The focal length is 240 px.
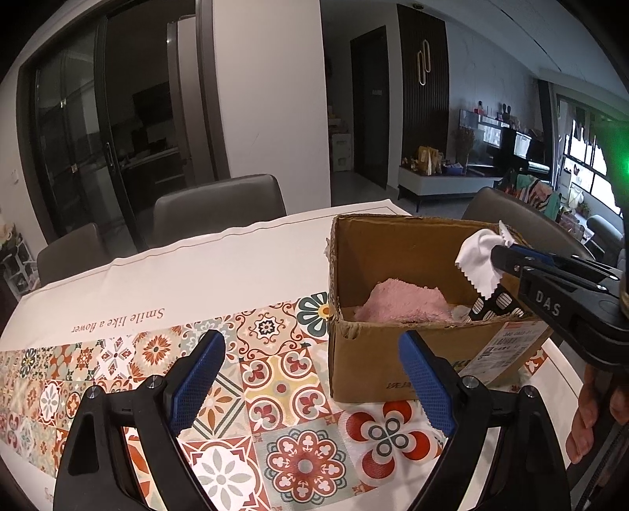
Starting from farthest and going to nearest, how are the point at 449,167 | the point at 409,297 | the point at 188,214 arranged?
the point at 449,167 > the point at 188,214 > the point at 409,297

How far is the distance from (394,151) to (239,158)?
6.143 ft

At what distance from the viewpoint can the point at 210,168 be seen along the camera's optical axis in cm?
125.4

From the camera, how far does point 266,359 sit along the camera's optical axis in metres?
0.288

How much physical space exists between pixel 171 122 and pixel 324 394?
3697 mm

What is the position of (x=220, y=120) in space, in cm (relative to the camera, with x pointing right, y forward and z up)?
(-47.8, 103.8, 77.5)

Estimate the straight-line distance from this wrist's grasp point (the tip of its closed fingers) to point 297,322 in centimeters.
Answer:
21.0

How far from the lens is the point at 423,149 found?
2.026 m

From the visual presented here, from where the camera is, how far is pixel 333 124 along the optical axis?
3.249 m

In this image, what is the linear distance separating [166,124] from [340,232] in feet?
11.884

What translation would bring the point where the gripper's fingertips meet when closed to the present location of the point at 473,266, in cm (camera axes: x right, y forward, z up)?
(12.6, 2.8, 3.6)

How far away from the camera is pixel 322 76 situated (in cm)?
102.6

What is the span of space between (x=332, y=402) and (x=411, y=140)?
2634 millimetres

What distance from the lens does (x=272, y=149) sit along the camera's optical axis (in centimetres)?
121.8

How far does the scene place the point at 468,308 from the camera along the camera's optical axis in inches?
11.72

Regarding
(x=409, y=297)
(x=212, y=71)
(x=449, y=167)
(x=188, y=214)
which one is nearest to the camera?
(x=409, y=297)

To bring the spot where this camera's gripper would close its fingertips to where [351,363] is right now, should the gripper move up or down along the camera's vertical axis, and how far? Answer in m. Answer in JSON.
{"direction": "down", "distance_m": 0.036}

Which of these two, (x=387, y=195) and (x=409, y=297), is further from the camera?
(x=387, y=195)

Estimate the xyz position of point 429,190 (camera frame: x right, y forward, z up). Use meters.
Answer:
(1.166, 2.097, 0.761)

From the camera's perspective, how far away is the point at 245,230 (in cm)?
55.8

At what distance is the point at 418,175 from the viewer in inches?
80.51

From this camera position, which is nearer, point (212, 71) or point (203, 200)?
point (203, 200)

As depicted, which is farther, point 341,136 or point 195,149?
point 341,136

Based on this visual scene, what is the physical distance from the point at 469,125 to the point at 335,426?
3.220 metres

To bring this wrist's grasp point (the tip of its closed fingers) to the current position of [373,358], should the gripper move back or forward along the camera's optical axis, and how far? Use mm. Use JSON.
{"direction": "forward", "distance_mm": 32}

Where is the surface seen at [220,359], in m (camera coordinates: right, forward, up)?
(-0.043, 0.103, -0.044)

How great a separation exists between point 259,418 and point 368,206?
0.575m
